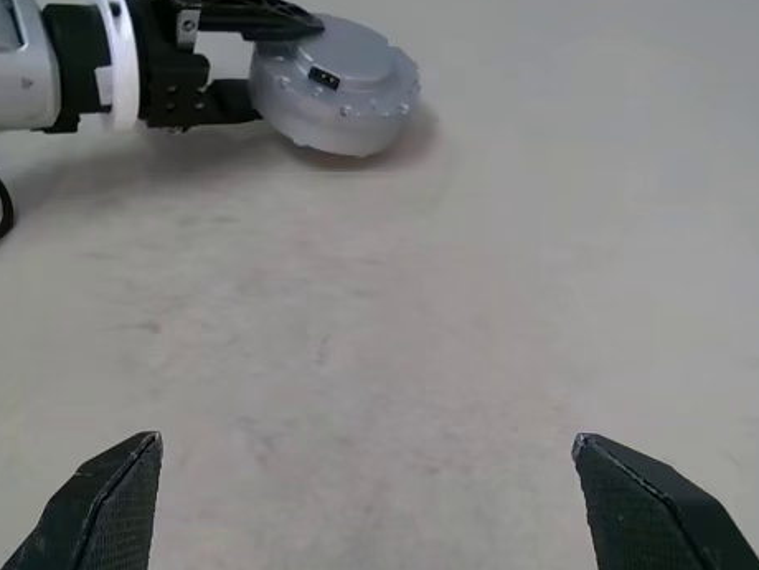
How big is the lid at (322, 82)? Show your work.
Physical size ≈ 8.7 cm
Opposite edges: (251, 66), (416, 105)
Size in pixels = √((416 - 251)² + (105 - 66)²) = 170 px
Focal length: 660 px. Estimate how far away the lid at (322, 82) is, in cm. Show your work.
Distance from the camera = focal length × physical size / size in pixels = 660 × 8.7 / 170 = 33.8 cm
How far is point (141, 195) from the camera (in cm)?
33.7
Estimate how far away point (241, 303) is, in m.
0.29
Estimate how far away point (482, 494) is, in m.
0.22
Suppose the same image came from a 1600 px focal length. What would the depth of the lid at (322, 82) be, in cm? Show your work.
Distance from the camera = focal length × physical size / size in pixels = 1600 × 8.7 / 170 = 81.9 cm
